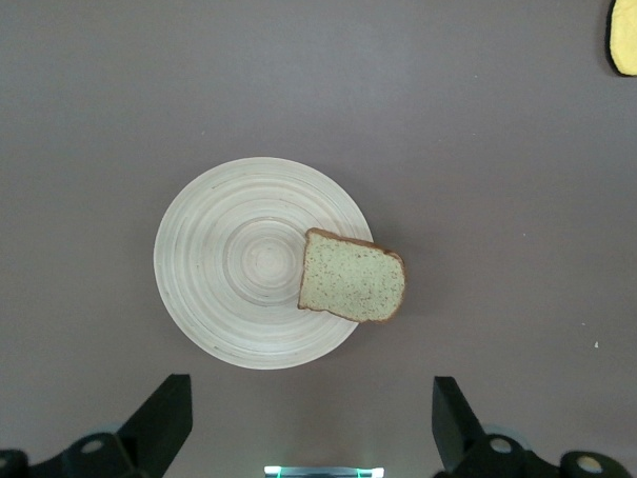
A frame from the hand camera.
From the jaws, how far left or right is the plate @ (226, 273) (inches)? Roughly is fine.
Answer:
6 inches to the left
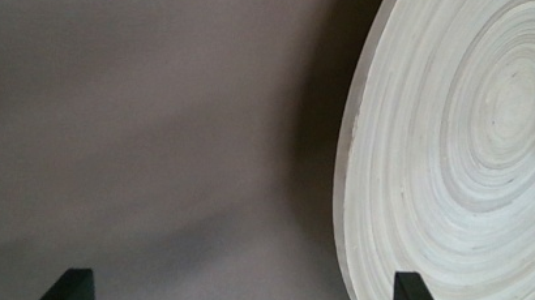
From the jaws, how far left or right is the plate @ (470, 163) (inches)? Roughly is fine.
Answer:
5 inches to the right
